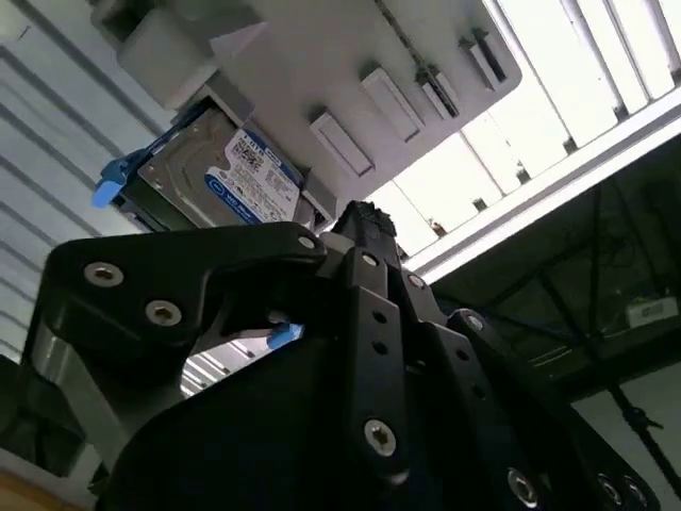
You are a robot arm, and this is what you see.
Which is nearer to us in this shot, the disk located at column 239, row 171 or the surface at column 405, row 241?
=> The disk located at column 239, row 171, I think.
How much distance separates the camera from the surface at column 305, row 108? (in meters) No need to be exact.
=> Around 0.30 meters.
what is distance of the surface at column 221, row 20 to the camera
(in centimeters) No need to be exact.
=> It's about 28 centimeters away.
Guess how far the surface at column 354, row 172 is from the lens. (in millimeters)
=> Approximately 321 millimeters.
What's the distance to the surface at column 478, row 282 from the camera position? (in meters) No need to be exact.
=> It's 1.40 meters away.
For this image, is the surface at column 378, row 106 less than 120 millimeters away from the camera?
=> No.
